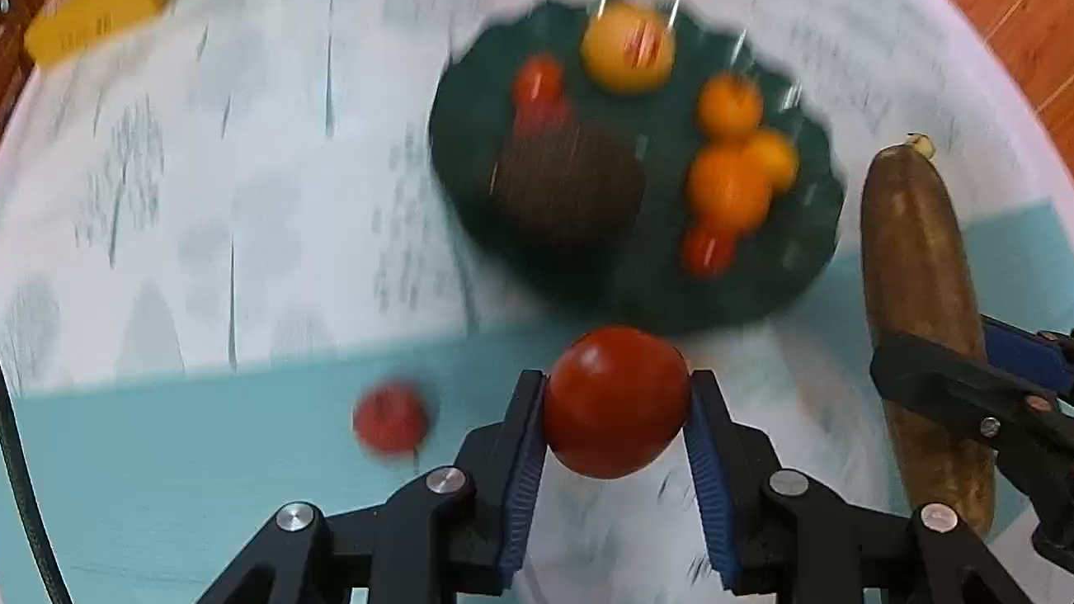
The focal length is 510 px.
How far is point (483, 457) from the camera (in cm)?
9.0
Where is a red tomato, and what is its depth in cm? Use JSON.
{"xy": [618, 390], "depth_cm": 10.7}
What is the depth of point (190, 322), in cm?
19.9
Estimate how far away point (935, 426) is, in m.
0.116
